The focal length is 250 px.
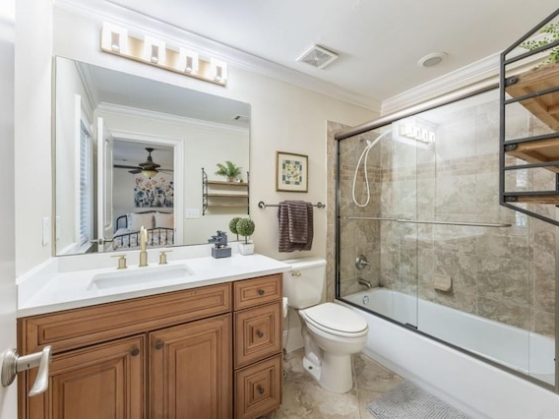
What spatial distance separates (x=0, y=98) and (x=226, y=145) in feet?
4.66

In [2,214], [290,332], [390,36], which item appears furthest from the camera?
[290,332]

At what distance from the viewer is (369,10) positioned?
57.0 inches

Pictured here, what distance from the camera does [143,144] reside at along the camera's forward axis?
1.60 metres

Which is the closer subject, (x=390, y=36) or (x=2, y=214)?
(x=2, y=214)

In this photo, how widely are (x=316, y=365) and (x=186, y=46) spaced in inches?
95.8

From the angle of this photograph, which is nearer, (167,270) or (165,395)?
(165,395)

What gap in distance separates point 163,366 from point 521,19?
270 centimetres

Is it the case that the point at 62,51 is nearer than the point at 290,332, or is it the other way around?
the point at 62,51

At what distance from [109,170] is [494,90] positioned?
7.82ft

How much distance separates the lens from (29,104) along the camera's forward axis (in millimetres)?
1093

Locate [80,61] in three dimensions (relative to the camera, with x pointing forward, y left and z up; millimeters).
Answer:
(1425, 1103, 822)

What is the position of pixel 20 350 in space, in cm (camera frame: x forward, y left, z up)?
(89, 89, -49)

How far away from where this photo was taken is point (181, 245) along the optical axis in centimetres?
170

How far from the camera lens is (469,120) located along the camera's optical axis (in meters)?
2.09

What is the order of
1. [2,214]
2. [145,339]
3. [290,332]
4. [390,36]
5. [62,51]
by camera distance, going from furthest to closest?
[290,332]
[390,36]
[62,51]
[145,339]
[2,214]

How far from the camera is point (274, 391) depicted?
145 cm

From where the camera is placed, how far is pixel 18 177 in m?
0.98

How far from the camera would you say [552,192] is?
68cm

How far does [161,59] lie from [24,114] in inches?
33.1

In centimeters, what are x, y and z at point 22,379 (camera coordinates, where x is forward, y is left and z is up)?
(88, 88, -58)

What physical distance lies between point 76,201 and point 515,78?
1947 millimetres

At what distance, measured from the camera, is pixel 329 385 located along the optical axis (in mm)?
1704
